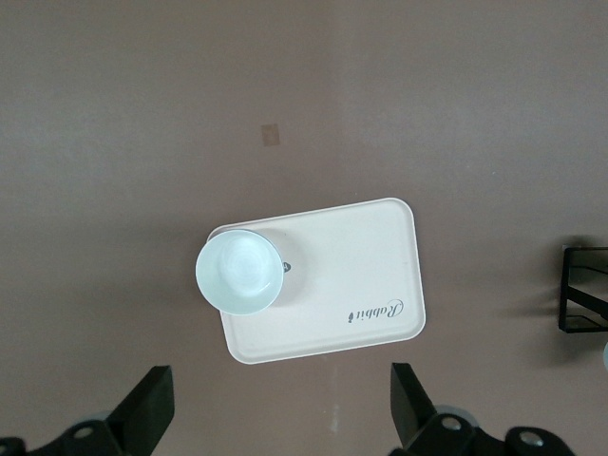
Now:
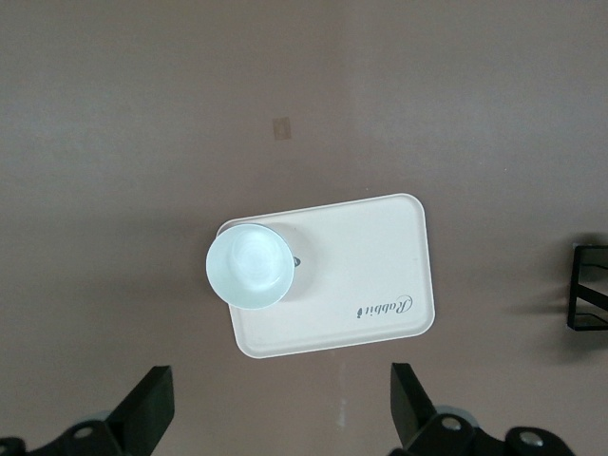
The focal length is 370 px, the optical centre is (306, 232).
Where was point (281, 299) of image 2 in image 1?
[271, 305]
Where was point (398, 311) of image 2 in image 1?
[389, 315]
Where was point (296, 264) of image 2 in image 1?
[286, 269]
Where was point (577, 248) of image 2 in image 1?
[566, 250]
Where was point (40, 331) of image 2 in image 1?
[32, 339]
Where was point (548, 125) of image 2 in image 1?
[535, 129]
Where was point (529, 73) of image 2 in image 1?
[515, 77]
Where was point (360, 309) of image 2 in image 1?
[351, 313]
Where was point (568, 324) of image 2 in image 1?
[559, 326]
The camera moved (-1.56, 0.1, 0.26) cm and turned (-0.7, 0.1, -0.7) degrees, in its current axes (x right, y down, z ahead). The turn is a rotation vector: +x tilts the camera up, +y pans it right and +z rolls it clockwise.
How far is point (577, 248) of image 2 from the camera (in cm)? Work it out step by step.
Same point in image 1: (566, 250)
Lens distortion: small
Corrected for the turn = (566, 250) rotated by (0.7, -0.1, 0.7) degrees = (565, 249)
Disparity in x = 565 - 577 = -12 px
Pixels from centre = 565 - 306 = 259 px
Depth = (focal length * move right - pixels from centre * move ahead) / disparity = (370 * (-1.56) - 259 * 0.26) / (-12) = (-577.2 - 67.34) / (-12) = -644.54 / (-12) = 53.7 cm
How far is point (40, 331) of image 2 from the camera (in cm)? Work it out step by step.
Same point in image 1: (32, 339)
Lens distortion: small
Corrected for the turn = (32, 339) rotated by (0.7, -0.1, 0.7) degrees = (31, 331)
Disparity in x = 31 - 40 = -9 px, too small to triangulate
Depth by eye: about 57.5 cm
